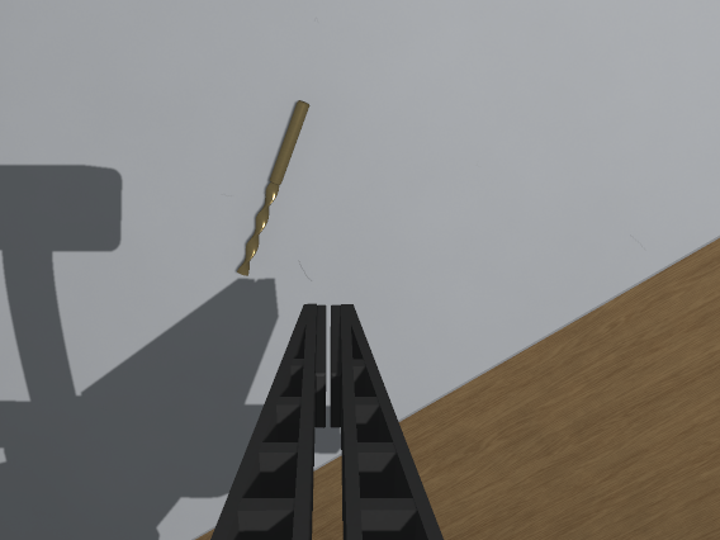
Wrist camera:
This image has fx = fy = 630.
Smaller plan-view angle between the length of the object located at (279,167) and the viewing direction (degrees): 20
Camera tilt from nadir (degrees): 20
